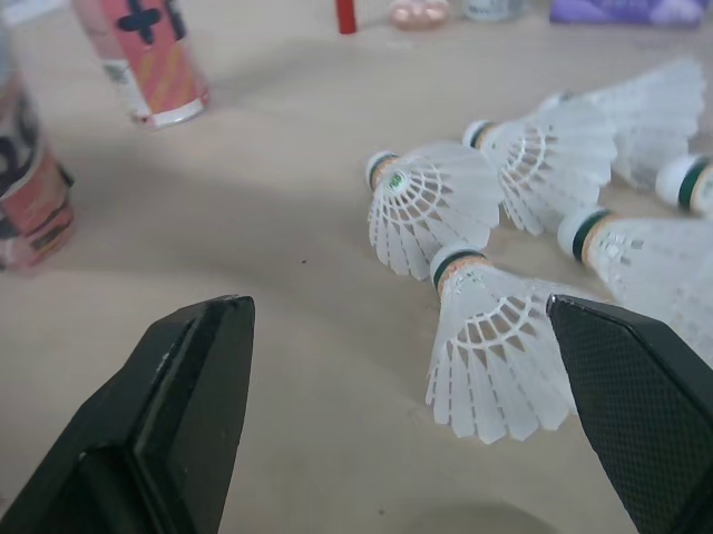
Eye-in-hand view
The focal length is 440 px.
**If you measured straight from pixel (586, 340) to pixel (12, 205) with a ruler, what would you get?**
26.5 centimeters

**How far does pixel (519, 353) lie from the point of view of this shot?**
15.2 centimeters

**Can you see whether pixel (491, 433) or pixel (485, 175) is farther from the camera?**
pixel (485, 175)

